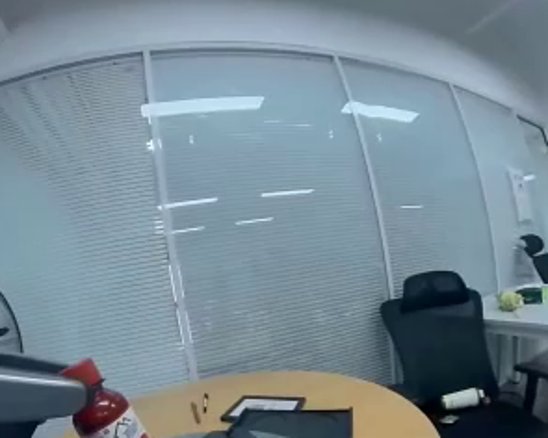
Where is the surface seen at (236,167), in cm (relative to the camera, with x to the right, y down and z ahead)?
(-17.1, -24.4, 134.7)

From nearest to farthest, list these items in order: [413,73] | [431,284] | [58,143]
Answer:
[58,143] → [431,284] → [413,73]

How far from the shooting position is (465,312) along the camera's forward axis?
4.045 ft

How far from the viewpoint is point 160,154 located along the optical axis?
1.247m

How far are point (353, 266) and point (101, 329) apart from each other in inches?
48.83

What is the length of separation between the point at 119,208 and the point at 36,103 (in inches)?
29.65

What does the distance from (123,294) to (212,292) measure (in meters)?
0.387

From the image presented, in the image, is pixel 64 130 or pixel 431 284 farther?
pixel 431 284

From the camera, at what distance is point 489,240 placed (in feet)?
6.188

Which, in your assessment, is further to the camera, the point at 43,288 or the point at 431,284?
the point at 431,284

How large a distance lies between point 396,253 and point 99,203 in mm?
1526

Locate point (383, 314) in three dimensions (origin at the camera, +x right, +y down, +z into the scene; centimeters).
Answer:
(56.6, 45.8, 133.9)

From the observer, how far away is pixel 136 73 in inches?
51.89

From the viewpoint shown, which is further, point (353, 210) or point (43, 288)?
point (353, 210)

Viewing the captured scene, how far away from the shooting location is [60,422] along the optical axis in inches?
30.19

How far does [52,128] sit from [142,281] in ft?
2.846

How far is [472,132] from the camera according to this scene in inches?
82.48

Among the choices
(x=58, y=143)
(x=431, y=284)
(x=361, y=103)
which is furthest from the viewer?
(x=361, y=103)

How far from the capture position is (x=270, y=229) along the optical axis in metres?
1.325

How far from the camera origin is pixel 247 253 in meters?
1.260

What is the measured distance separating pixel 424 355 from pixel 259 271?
0.876 m

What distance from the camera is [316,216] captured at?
1.422 meters

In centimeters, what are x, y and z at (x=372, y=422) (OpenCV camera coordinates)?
(24.8, 45.3, 53.3)
